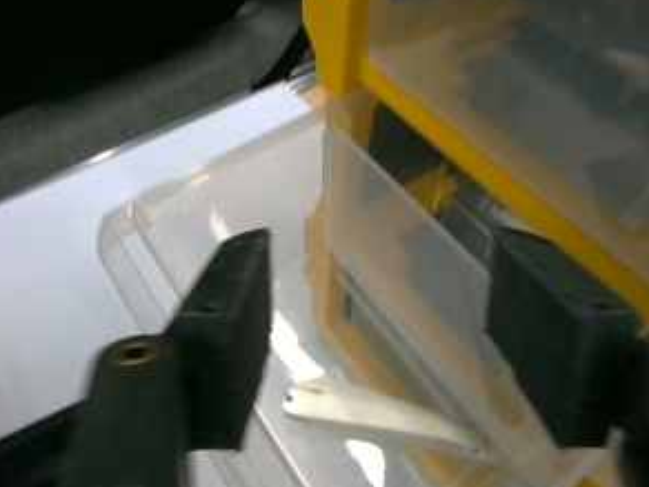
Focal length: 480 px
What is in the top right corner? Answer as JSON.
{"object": "yellow-framed unit with translucent panels"}
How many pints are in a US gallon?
There are 8 pints in a US gallon.
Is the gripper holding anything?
No, its black fingers are open with nothing gripped between them.
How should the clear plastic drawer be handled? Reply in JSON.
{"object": "clear plastic drawer", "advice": "Move it slowly and grip it gently, since thin plastic can crack."}
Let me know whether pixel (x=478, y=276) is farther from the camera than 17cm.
no
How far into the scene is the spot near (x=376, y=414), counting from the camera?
~16.6cm
